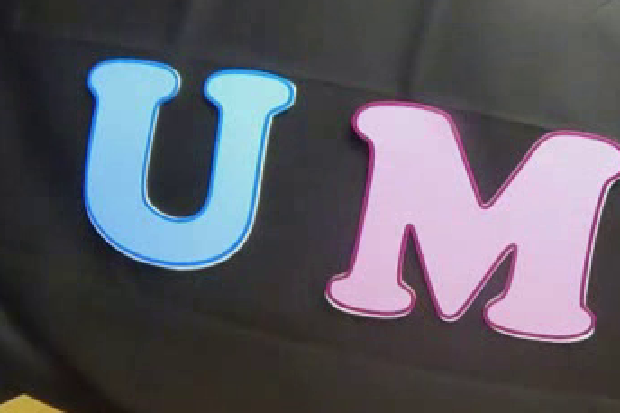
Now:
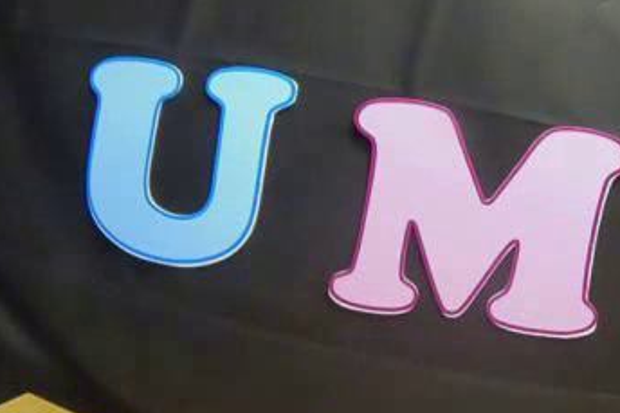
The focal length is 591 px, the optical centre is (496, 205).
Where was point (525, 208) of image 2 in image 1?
[523, 212]
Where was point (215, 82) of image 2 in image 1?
[213, 84]
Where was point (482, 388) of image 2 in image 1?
[479, 391]
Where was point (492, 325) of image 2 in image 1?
[490, 329]
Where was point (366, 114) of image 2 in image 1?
[364, 117]
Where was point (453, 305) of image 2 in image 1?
[450, 309]
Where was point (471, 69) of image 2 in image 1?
[469, 73]
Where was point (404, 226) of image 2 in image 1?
[402, 230]
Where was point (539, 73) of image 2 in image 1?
[538, 76]
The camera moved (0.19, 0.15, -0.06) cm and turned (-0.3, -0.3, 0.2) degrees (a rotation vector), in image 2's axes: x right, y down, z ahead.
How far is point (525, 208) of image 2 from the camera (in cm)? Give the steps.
In image 1: (523, 212)
Lens distortion: small
With the camera's turn undone = (523, 212) rotated by (0.3, 0.3, -0.2) degrees = (526, 209)
Parallax in x = 526 - 525 = 1 px, too small to triangulate
Depth by eye ≈ 73.3 cm
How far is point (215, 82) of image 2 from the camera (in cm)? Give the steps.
In image 1: (213, 84)
Lens distortion: too large to triangulate
Depth by eye ≈ 70.8 cm
